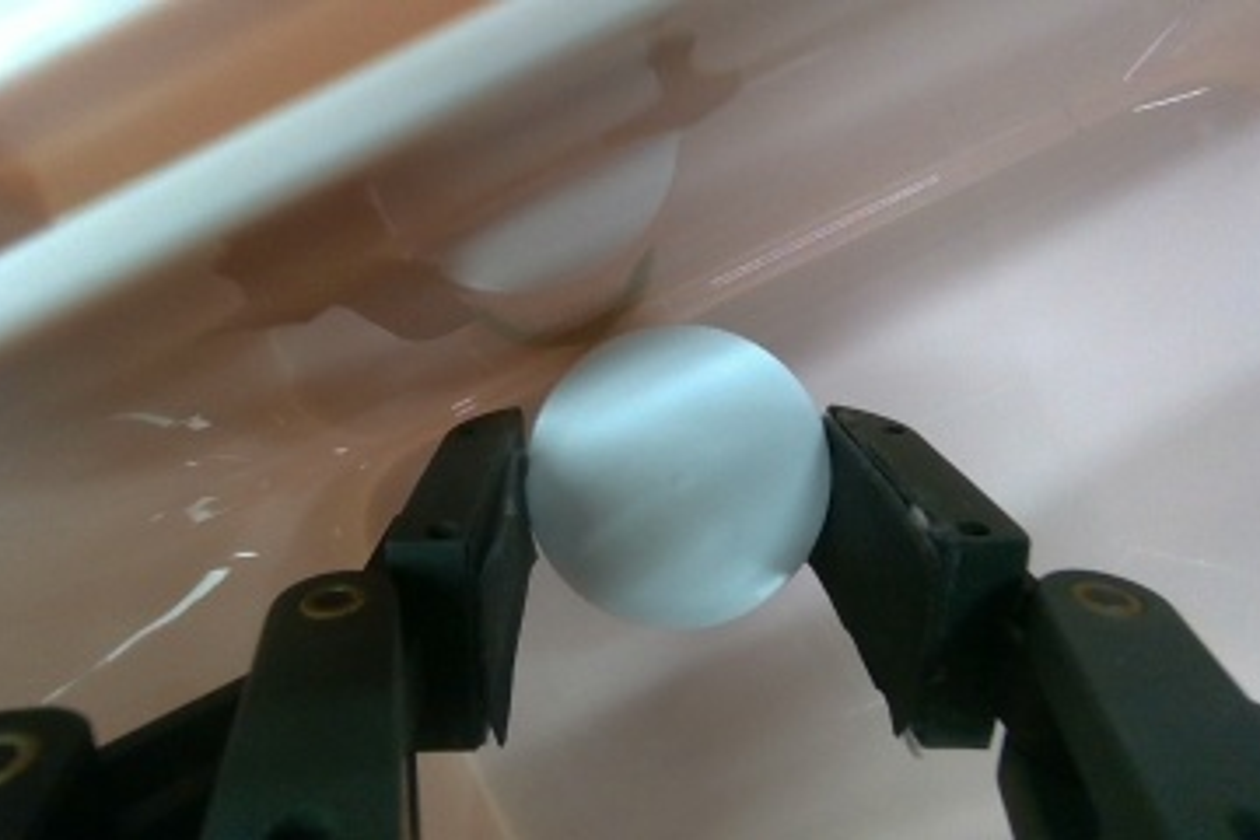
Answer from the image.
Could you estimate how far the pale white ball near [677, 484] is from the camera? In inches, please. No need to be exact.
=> 4 in
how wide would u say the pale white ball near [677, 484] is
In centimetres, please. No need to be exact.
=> 4 cm
